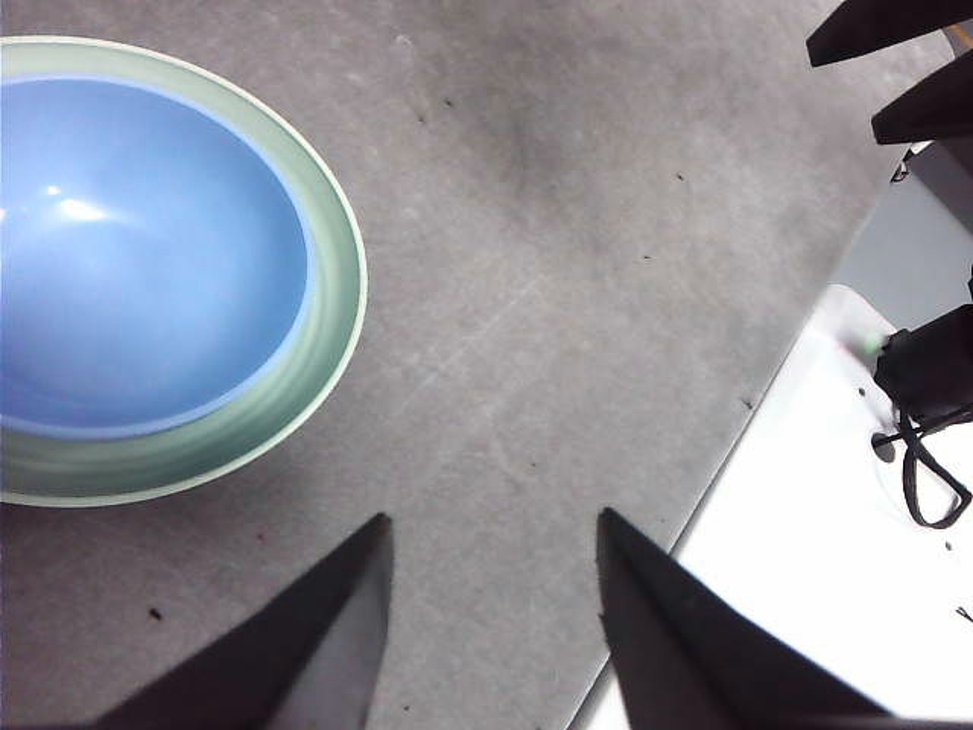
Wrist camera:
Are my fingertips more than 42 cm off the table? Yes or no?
No
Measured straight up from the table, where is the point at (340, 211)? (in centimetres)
Approx. 4.5 cm
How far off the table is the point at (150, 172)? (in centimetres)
Approx. 3.0 cm
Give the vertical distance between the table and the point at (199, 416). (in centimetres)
Approx. 3.6 cm
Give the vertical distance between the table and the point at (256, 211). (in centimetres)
Approx. 3.5 cm
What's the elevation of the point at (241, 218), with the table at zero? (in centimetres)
Approx. 2.9 cm
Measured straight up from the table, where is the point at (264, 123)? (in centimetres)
Approx. 4.9 cm
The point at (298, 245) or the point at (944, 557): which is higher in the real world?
The point at (298, 245)
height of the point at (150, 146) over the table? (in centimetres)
Approx. 4.0 cm
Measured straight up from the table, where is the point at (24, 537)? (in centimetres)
Approx. 0.0 cm
